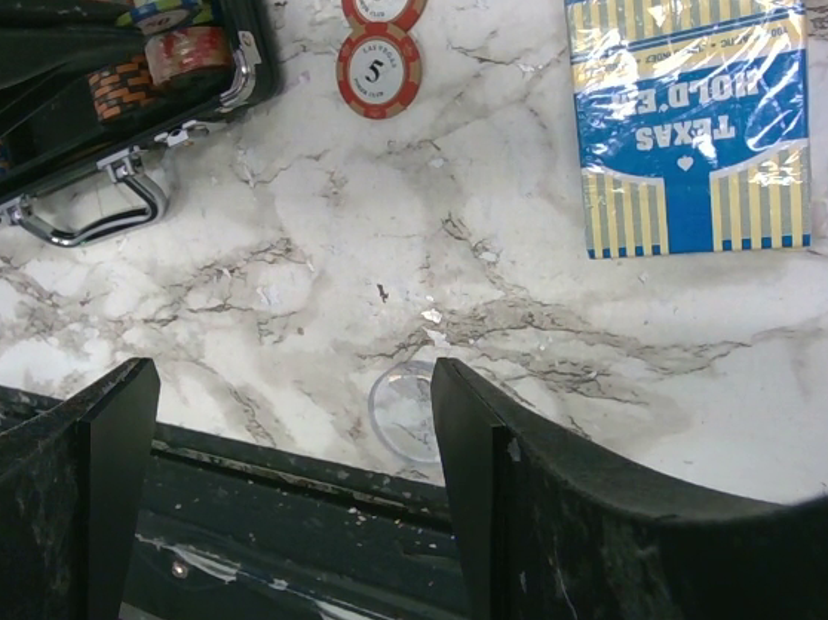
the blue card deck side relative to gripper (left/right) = right
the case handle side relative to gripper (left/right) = left
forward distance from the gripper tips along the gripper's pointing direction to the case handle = 8 in
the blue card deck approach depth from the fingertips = 4 in
